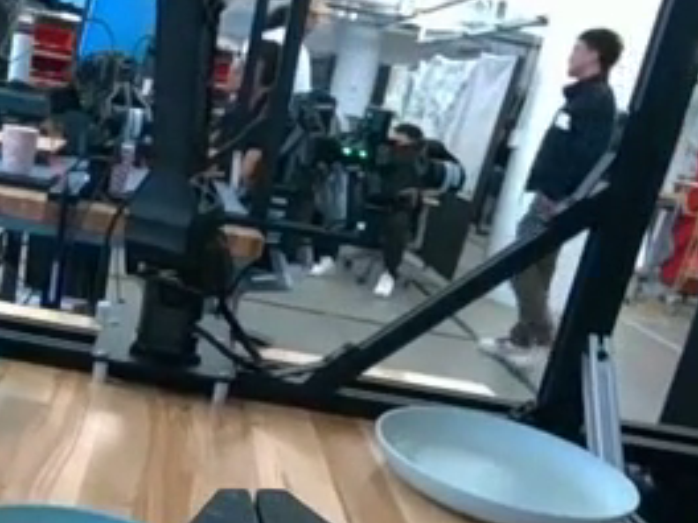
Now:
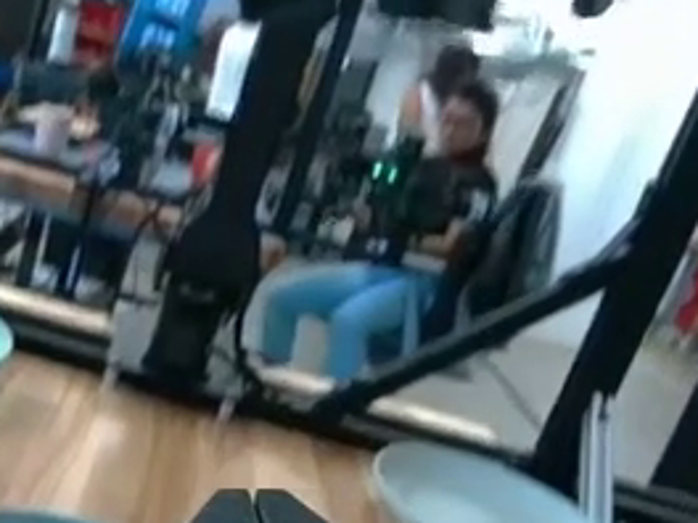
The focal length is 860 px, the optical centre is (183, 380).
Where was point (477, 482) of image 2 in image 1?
[482, 435]
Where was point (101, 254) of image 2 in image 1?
[81, 265]
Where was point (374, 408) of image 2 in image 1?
[368, 376]
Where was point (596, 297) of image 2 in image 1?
[578, 243]
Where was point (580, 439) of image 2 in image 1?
[581, 383]
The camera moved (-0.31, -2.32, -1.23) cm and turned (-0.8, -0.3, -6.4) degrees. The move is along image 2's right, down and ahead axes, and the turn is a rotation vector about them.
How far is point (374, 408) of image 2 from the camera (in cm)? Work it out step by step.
Match in image 1: (368, 376)
Lens distortion: small
Without the rotation = (368, 376) rotated by (0.8, 0.3, 6.4) degrees = (373, 385)
Disparity in y = 385 - 408 = -23 px
Pixels from centre = 385 - 380 = 5 px
Depth = (focal length * move down - pixels from centre * move ahead) / disparity = (860 * (-2.32) - 5 * (-1.23)) / (-23) = (-1995.2 - (-6.15)) / (-23) = -1989.05 / (-23) = 86.5 cm
